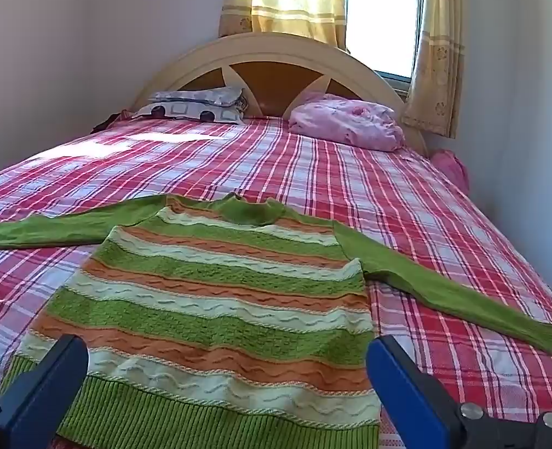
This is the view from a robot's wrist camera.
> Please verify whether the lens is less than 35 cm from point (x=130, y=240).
no
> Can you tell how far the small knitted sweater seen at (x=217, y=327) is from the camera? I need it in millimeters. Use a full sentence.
The camera sees the small knitted sweater seen at (x=217, y=327) at a depth of 357 mm.
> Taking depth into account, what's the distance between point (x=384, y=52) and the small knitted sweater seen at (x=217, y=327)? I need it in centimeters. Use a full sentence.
distance from point (x=384, y=52) to the small knitted sweater seen at (x=217, y=327) is roughly 208.4 cm
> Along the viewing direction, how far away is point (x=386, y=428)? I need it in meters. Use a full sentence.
From the lens, point (x=386, y=428) is about 0.276 m away.
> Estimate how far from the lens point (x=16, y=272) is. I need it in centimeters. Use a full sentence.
Point (x=16, y=272) is at a depth of 39.1 cm.
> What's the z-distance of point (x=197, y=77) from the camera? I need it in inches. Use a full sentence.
Seen from the camera, point (x=197, y=77) lies at a depth of 76.0 in.
